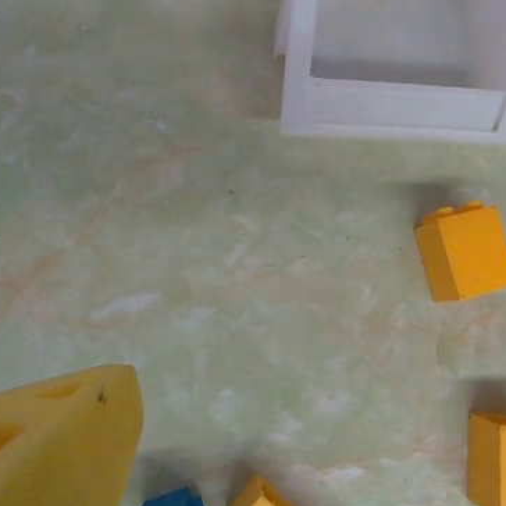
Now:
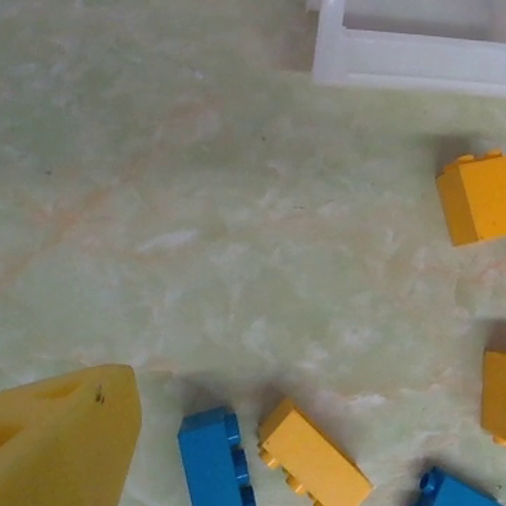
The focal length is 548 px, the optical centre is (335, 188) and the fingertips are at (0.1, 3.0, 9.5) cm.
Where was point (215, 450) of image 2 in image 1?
out of view
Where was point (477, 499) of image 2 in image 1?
out of view
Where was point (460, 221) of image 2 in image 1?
[440, 276]
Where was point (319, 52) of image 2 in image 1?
[286, 101]
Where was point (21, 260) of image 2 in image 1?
out of view
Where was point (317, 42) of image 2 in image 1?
[284, 91]
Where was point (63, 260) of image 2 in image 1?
[11, 331]
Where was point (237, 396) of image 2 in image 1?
[202, 475]
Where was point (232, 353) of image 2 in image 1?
[198, 428]
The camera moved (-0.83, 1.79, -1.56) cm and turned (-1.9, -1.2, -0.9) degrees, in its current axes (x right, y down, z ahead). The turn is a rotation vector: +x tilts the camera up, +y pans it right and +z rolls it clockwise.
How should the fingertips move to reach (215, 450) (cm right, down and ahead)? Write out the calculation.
In image 1: out of view, so can't triangulate
Estimated depth ≈ 22.1 cm
Right of the camera = (x − centre x) × depth ÷ focal length = (215 − 335) × 22.1 ÷ 548 = -4.8 cm
Down from the camera = (y − centre y) × depth ÷ focal length = (450 − 188) × 22.1 ÷ 548 = 10.6 cm
From the fingertips = (right, down, depth) − fingertips = (-4.8, 10.6, 22.1) − (0.1, 3.0, 9.5) = (-4.9, 7.6, 12.6) cm
Between the fingers? no
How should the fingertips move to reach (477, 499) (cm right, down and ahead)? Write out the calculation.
In image 1: out of view, so can't triangulate
Estimated depth ≈ 25.3 cm
Right of the camera ≈ 6.7 cm
Down from the camera ≈ 14.5 cm
From the fingertips = (right, down, depth) − fingertips = (6.7, 14.5, 25.3) − (0.1, 3.0, 9.5) = (6.6, 11.5, 15.8) cm
Between the fingers? no
